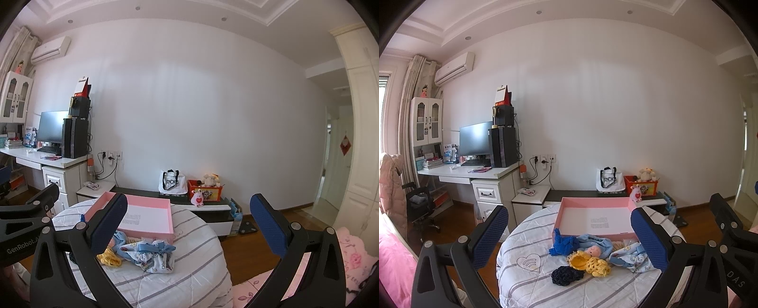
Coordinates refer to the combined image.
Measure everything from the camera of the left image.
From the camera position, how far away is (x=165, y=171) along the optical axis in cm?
157.6

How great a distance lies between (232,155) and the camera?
1.671 metres

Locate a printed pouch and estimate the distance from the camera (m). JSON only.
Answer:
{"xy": [154, 258], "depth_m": 0.261}

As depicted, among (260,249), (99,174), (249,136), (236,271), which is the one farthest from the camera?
(249,136)

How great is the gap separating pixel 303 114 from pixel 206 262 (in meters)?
2.514

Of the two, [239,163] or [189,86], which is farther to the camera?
[239,163]

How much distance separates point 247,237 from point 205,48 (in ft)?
7.755

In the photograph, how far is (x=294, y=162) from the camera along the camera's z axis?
6.055ft

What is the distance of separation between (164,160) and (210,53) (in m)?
1.397

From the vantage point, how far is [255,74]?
1588 mm

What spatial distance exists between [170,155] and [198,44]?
1402 mm

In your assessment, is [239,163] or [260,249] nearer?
[260,249]

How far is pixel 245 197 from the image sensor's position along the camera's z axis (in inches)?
70.47

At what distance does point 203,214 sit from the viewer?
136.3 cm

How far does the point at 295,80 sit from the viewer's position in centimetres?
168.9

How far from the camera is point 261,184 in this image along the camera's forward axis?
70.64 inches

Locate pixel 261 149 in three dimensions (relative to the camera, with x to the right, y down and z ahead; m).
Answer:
(0.957, -0.064, 1.720)

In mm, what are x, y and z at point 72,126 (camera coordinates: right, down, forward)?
(-1100, -265, 1067)
